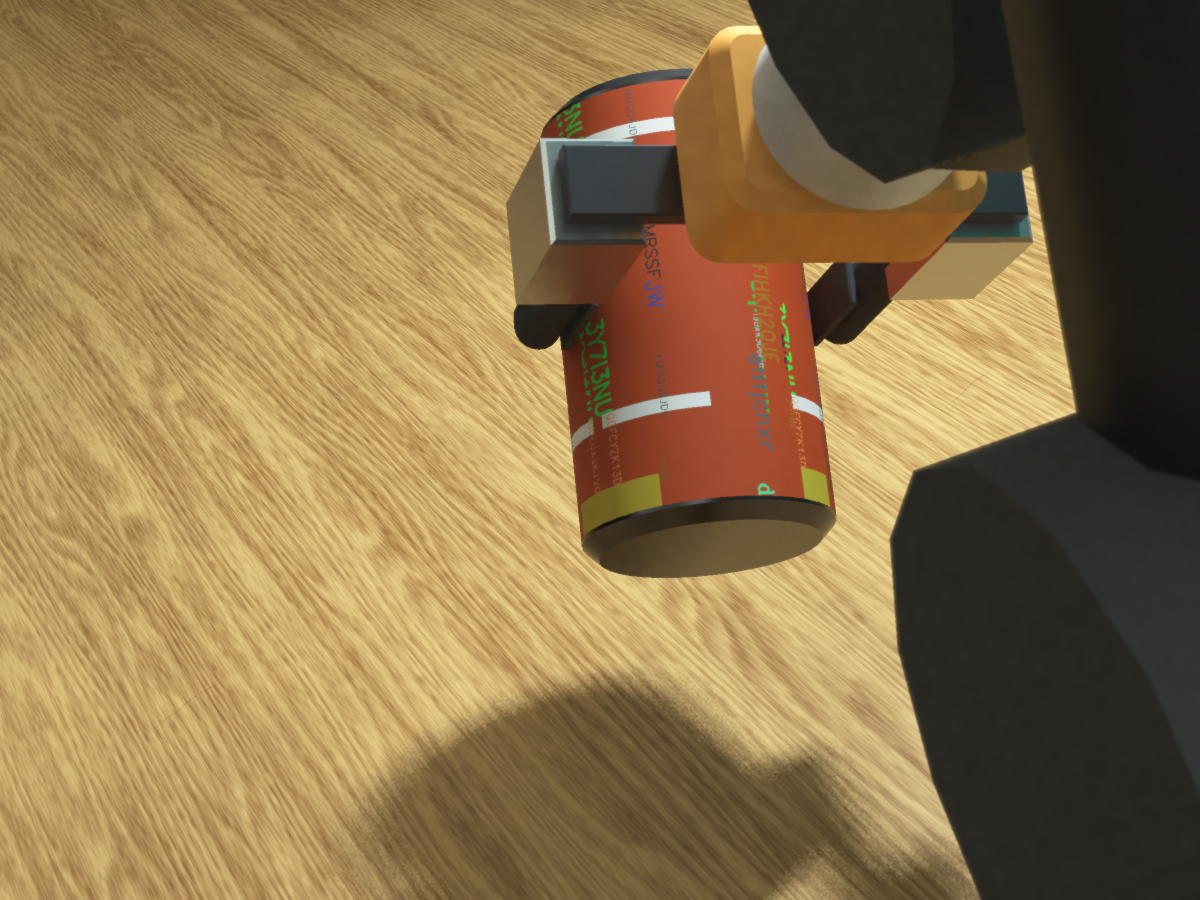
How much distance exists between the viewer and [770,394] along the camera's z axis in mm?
617

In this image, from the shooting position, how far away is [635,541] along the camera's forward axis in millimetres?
618

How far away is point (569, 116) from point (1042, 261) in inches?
13.10

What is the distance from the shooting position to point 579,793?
680 millimetres

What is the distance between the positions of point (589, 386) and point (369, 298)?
1.393 ft

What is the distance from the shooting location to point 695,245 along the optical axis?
54.4cm

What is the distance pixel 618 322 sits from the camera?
0.623 meters

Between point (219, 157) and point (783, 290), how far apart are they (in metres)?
0.675

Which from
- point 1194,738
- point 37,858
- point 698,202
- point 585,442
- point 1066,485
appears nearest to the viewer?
point 1194,738

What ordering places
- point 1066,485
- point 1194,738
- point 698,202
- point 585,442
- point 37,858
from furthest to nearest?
point 37,858, point 585,442, point 698,202, point 1066,485, point 1194,738

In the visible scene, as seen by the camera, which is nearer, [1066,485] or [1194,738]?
[1194,738]

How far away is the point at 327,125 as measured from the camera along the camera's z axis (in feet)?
4.141

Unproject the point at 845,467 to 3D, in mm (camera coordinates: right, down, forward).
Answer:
(81, 6, 816)

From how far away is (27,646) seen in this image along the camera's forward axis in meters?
0.826

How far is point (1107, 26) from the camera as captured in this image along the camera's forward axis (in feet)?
0.935

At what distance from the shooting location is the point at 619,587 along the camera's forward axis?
30.59 inches

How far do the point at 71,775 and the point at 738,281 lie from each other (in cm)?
27.0

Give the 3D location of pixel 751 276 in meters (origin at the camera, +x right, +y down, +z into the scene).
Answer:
(0.038, -0.044, 0.625)

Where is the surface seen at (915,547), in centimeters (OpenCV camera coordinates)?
(4.5, 1.4, 35.3)

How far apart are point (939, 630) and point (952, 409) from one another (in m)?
0.489

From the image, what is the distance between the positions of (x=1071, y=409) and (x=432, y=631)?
22.5 cm

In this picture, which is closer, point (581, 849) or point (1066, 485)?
point (1066, 485)

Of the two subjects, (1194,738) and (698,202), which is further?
(698,202)
